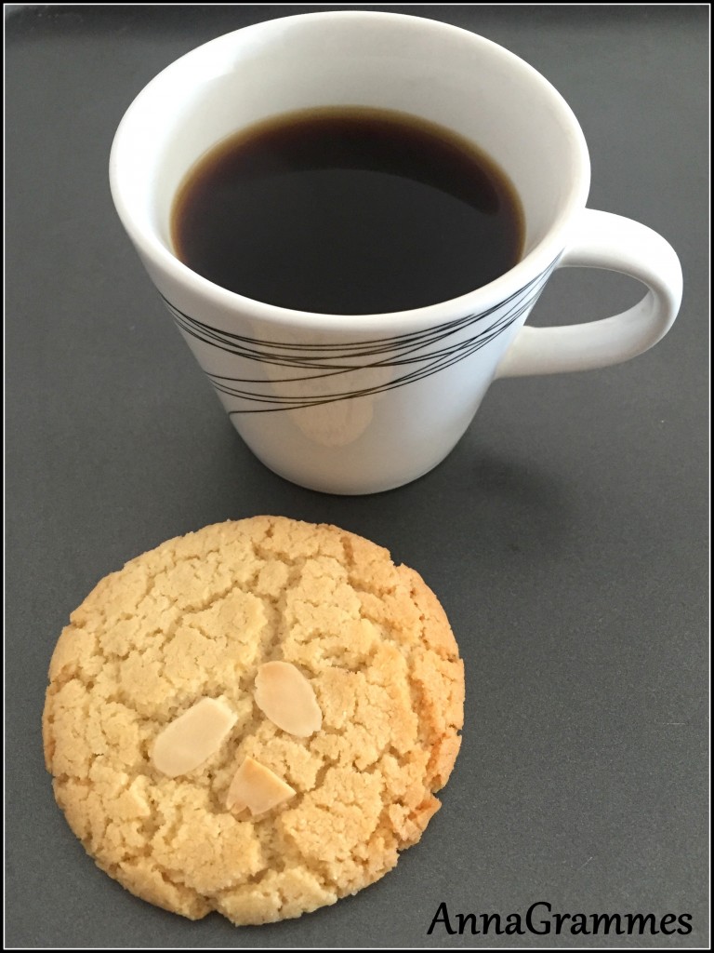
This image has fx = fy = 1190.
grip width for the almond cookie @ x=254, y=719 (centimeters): 7.9
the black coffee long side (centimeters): 6.7
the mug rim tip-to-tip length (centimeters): 7.5
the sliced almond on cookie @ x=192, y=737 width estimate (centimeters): 0.9
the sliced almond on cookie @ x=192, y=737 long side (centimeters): 1.7
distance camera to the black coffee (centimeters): 23.2
